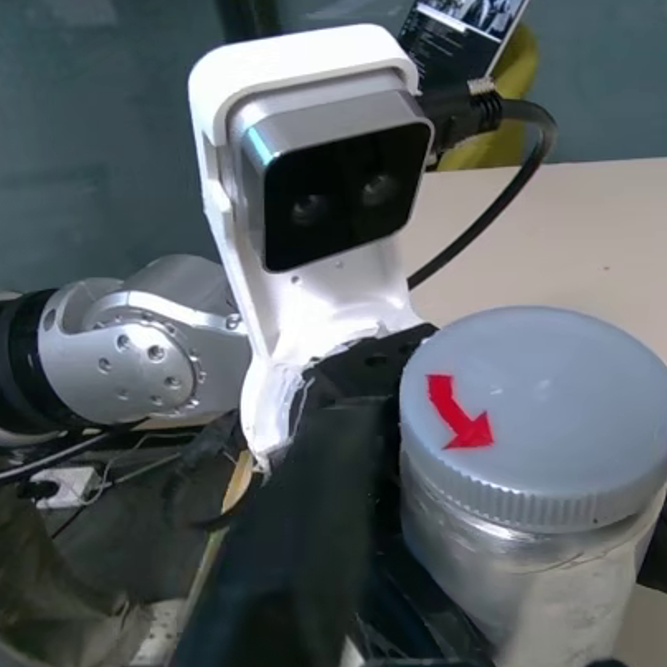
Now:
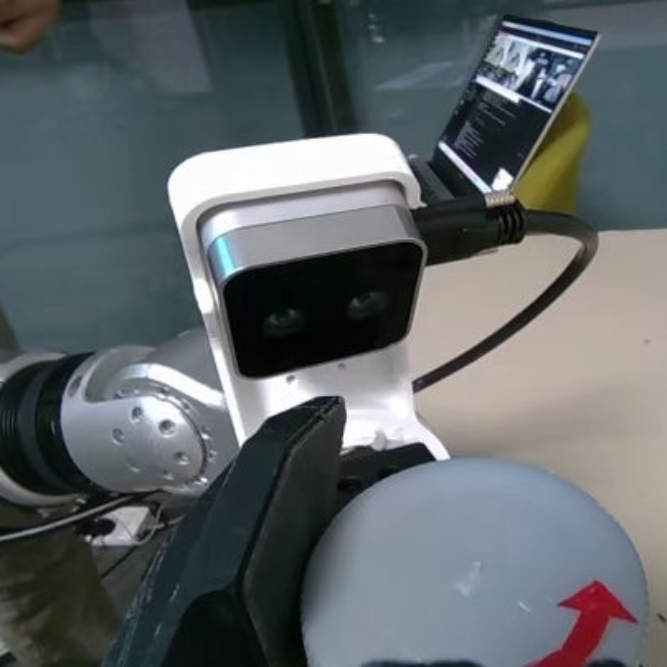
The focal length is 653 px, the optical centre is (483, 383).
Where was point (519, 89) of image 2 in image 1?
[464, 18]
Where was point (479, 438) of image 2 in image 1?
hidden
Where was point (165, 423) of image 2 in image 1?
[153, 349]
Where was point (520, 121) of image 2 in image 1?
[468, 51]
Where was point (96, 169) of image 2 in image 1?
[1, 107]
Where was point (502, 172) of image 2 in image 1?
hidden
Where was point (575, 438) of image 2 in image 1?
hidden
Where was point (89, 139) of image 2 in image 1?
out of view
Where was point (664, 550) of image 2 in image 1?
hidden
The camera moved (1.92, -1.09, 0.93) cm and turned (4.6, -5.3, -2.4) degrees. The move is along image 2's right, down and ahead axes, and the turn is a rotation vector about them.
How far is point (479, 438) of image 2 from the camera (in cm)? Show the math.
Match in image 1: hidden, so can't triangulate
Depth ≈ 43.9 cm
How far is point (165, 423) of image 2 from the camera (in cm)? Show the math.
Match in image 1: (153, 349)
Lens distortion: small
With the camera's turn undone = (153, 349) rotated by (-4.6, 5.3, 2.4) degrees = (227, 390)
Shift in x = 227 - 165 = 62 px
Pixels from centre = 227 - 483 = -256 px
Depth = (focal length × move right - pixels from centre × move ahead) / shift = (653 × 1.92 - (-256) × 0.93) / 62 = (1253.76 - (-238.08)) / 62 = 1491.84 / 62 = 24.1 cm
